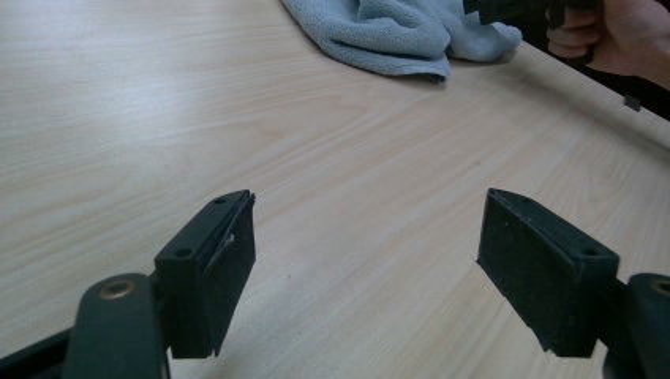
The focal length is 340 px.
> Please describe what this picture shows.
The picture shows a light wood-grain table with a crumpled blue-grey towel near the top, two black gripper fingers in the foreground, and a hand holding a dark object at the upper right.
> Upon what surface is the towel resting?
On the wooden table.
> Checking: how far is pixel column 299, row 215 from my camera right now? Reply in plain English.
It's about 18.0 cm away.
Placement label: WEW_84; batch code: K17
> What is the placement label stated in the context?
WEW_84
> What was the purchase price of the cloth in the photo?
The photo cannot show that.
